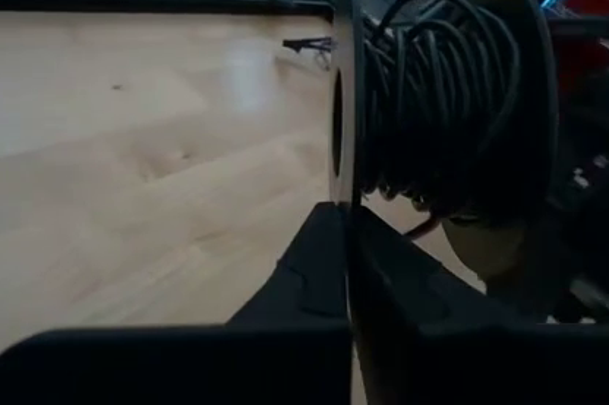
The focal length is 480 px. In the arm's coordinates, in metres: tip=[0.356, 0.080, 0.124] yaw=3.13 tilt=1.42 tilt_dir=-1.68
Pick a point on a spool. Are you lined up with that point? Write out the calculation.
Spool: pixel (441, 98)
Where the gripper would land, going straight down: below the picture
Error right in the picture ≈ 0.003 m
Error up in the picture ≈ 0.013 m
Picture right, in the arm's axes = (cos(yaw), sin(yaw)) = (cos(3.13), sin(3.13)) = (-1.000, 0.012)
Picture up, in the arm's axes = (-sin(yaw), cos(yaw)) = (-0.012, -1.000)
Move = error right * picture right + error up * picture up = 0.003 * (-1.000, 0.012) + 0.013 * (-0.012, -1.000) = (-0.003, -0.013) m
Goal = tip + move = (0.356, 0.080) + (-0.003, -0.013) = (0.353, 0.067) m
Length of the move = sqrt((-0.003)^2 + (-0.013)^2) = 0.013 m
Lined up (within 0.02 m)? 0.013 < 0.02, so yes
